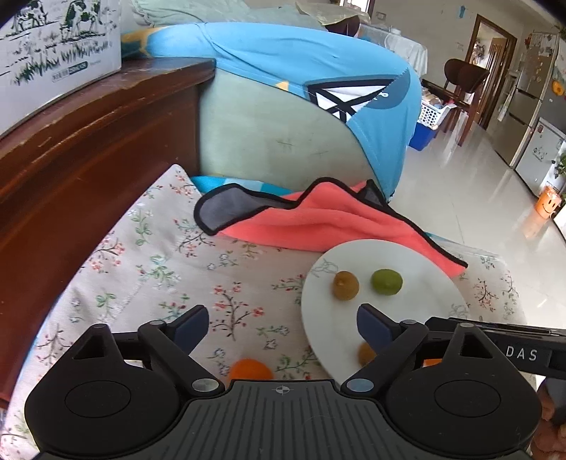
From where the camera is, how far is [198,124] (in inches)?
14.80

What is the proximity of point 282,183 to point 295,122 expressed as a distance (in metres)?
0.104

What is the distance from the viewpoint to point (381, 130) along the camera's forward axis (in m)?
0.306

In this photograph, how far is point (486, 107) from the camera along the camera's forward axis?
2.831 meters

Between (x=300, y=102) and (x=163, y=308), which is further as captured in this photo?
(x=300, y=102)

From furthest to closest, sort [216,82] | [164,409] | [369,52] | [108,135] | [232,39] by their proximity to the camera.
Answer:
1. [216,82]
2. [232,39]
3. [369,52]
4. [108,135]
5. [164,409]

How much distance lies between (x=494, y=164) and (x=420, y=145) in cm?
129.2

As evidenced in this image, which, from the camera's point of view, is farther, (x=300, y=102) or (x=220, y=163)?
(x=220, y=163)

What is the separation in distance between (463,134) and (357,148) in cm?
229.7

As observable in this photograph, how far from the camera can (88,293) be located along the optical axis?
0.197 metres

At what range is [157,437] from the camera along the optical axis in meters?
0.038

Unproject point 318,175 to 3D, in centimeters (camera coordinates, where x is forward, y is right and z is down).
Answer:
(38.1, 5.1, -10.4)

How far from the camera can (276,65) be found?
28.6cm

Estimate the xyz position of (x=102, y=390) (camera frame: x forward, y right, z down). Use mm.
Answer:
(47, -46, 37)

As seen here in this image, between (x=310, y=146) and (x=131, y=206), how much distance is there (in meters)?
0.249

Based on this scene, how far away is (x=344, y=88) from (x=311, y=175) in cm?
14.0

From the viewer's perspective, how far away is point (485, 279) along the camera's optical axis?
322mm

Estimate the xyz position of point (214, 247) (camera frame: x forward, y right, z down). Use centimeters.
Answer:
(29.8, -8.0, 0.2)

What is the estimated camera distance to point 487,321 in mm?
267

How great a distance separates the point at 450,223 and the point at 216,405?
48.04 inches

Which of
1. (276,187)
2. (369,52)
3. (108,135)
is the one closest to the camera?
(108,135)

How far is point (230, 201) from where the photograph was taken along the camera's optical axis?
31.3 cm

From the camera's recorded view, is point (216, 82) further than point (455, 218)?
No
